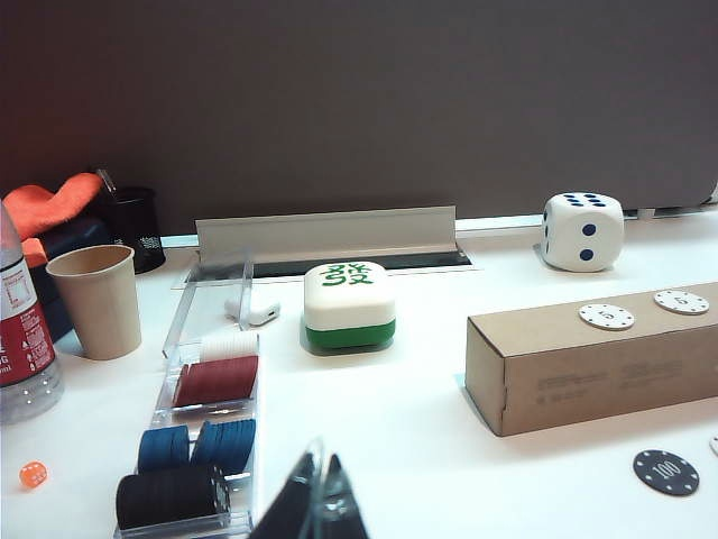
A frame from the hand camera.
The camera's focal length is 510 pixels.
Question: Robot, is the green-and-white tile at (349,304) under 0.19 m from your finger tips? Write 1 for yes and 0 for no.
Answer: 0

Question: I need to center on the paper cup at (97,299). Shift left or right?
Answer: Should be left.

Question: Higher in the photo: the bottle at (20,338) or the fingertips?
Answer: The bottle at (20,338) is higher in the photo.

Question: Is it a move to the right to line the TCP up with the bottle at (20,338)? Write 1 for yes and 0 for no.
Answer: 0

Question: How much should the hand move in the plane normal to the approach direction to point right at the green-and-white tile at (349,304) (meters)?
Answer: It's 0.011 m left and 0.173 m down in the gripper's frame.

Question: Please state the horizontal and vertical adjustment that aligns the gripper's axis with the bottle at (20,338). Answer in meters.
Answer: In the gripper's own frame, pointing the fingers straight at the bottle at (20,338) calls for a shift of 0.259 m left and 0.156 m down.

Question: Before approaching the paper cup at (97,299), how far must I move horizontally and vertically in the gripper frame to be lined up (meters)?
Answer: The alignment correction needed for the paper cup at (97,299) in the gripper frame is 0.240 m left and 0.168 m down.

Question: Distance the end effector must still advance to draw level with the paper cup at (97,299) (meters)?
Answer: Around 0.326 m forward.

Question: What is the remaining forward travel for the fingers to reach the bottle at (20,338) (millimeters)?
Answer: Looks like 250 mm.

